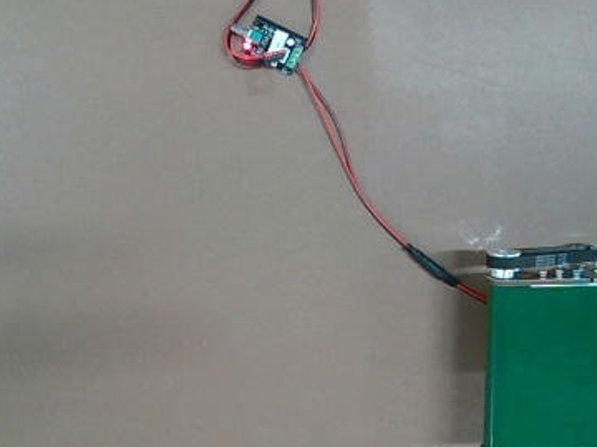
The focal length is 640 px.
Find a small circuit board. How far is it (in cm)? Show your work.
Position in the image: (271, 38)
Edges: (246, 31), (299, 58)
Span in the image = √((299 − 246)² + (58 − 31)²) = 59 px
Physical span ≈ 5.1 cm
Distance from the camera = focal length × physical span ÷ span in the image = 640 × 5.1 ÷ 59 = 55.3 cm
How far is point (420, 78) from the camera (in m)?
0.572
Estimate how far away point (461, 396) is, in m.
0.613
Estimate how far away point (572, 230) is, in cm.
59.4
